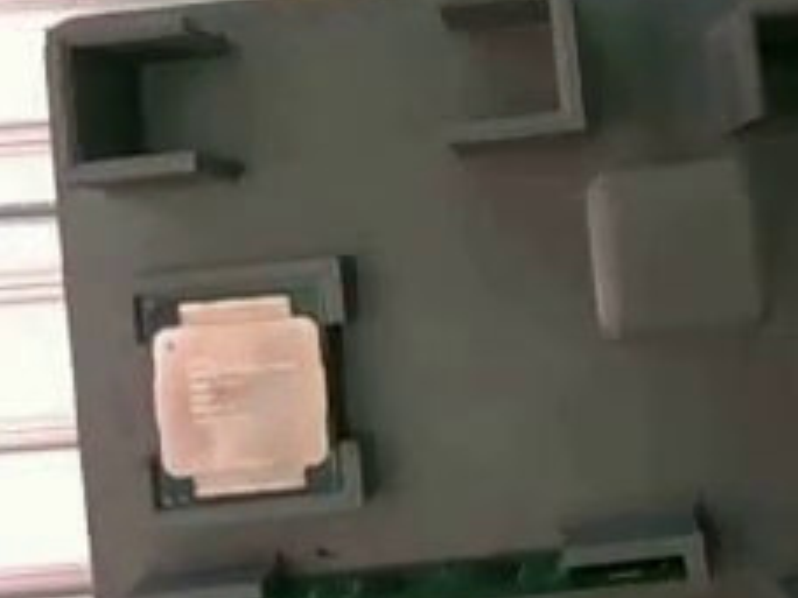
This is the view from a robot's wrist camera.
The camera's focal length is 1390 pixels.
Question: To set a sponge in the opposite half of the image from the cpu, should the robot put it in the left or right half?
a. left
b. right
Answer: b. right

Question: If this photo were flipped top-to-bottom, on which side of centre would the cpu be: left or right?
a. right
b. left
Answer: b. left

